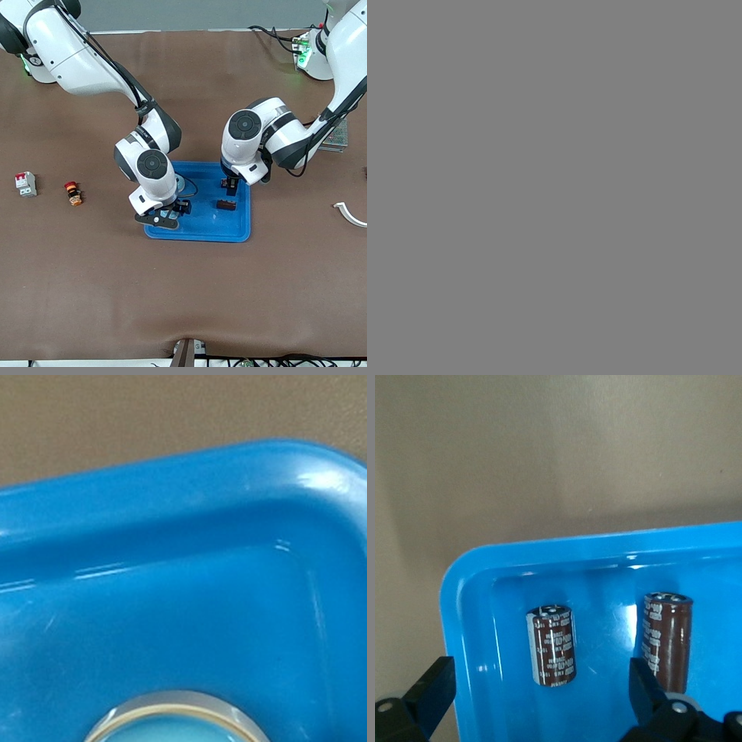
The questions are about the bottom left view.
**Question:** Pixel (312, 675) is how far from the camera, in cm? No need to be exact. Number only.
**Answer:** 16

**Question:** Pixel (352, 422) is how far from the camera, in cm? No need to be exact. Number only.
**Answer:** 16

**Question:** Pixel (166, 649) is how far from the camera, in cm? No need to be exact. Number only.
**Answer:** 16

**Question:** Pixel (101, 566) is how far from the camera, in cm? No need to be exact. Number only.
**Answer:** 16

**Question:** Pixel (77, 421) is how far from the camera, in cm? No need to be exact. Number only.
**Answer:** 16

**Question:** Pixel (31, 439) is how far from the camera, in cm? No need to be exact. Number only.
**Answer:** 17

